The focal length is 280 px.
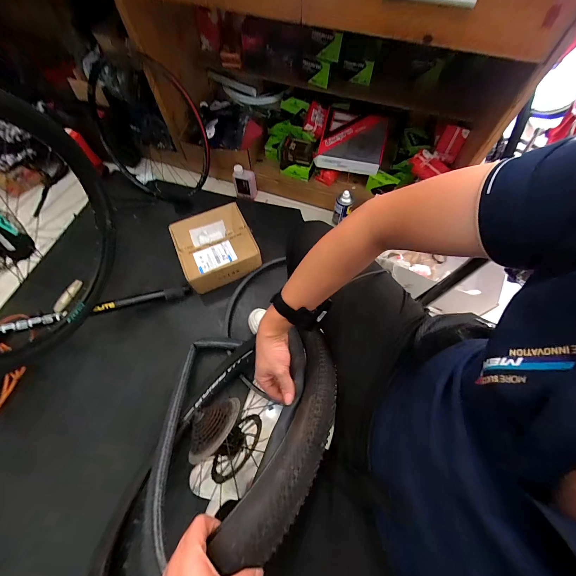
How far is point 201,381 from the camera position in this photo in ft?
2.965

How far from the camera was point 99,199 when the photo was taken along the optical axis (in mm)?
884

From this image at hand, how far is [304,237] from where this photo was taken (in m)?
1.245

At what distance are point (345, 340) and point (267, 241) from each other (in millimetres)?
839

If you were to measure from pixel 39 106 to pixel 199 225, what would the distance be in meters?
0.964

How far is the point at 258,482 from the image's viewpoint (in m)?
0.353

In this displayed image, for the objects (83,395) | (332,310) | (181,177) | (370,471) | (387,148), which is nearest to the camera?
(370,471)

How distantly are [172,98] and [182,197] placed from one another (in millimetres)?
430

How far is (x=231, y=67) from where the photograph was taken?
1096 mm

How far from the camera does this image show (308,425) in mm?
388

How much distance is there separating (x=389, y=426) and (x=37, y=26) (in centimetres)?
184.7

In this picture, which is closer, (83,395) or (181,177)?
(83,395)

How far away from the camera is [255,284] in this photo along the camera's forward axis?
1.069m

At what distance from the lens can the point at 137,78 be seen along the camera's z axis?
3.547 feet

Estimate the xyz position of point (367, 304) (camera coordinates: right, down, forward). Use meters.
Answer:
(0.152, 0.032, 0.527)

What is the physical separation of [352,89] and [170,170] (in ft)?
2.641

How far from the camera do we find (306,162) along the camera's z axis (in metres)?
1.134

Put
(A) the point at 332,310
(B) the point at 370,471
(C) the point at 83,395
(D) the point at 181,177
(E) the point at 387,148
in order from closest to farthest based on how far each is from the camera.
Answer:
(B) the point at 370,471, (A) the point at 332,310, (C) the point at 83,395, (E) the point at 387,148, (D) the point at 181,177

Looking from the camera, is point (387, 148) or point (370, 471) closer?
point (370, 471)

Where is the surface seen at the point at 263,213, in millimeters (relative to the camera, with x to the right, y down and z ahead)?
(-109, -336, 1250)

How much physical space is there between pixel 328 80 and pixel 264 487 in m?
1.180

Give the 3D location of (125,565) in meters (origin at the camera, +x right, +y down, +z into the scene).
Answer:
(-0.301, 0.516, 0.514)

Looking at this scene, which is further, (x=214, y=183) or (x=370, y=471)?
(x=214, y=183)
